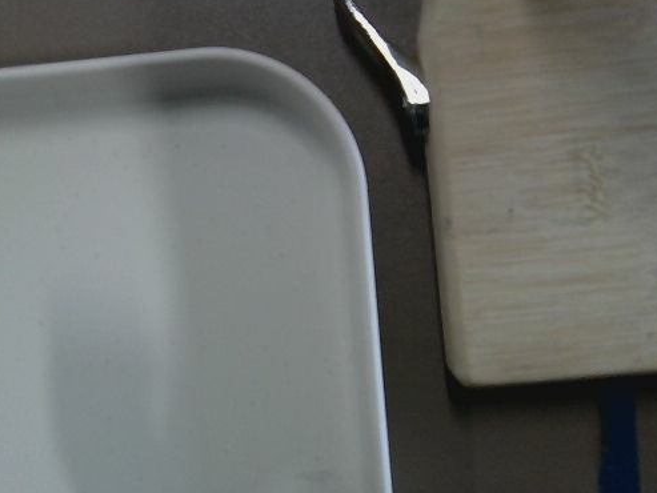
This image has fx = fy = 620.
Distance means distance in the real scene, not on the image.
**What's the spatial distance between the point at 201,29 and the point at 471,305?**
3.7 inches.

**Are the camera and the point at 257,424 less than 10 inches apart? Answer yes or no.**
Yes.

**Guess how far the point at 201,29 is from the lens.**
6.0 inches.

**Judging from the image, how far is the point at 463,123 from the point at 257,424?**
3.5 inches.

